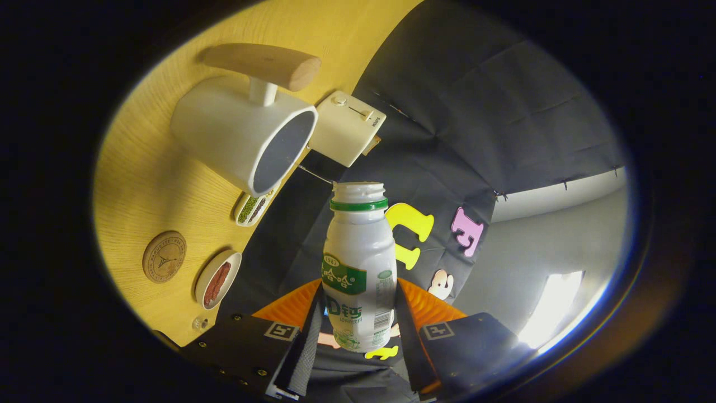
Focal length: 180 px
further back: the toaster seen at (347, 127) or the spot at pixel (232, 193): The toaster seen at (347, 127).
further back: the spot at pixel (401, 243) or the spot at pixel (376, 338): The spot at pixel (401, 243).
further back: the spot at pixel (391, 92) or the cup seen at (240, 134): The spot at pixel (391, 92).
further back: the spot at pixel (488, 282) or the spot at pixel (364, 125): The spot at pixel (488, 282).
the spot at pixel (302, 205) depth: 79.7 cm.
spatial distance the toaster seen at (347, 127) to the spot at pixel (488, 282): 207.0 cm.
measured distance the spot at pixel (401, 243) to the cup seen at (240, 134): 96.1 cm.
